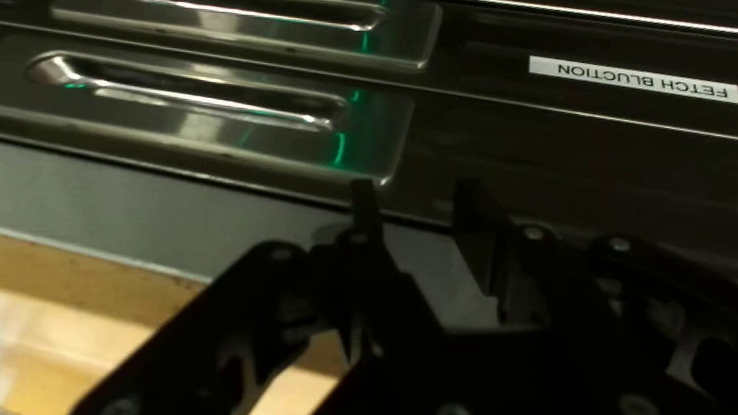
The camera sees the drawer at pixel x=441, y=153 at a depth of 19.0 cm.
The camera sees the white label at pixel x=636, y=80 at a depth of 21.6 cm.
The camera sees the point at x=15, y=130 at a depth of 19.7 cm.
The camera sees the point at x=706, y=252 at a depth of 16.8 cm.
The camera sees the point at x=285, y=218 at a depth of 17.6 cm.
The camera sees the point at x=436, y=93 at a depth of 21.0 cm.
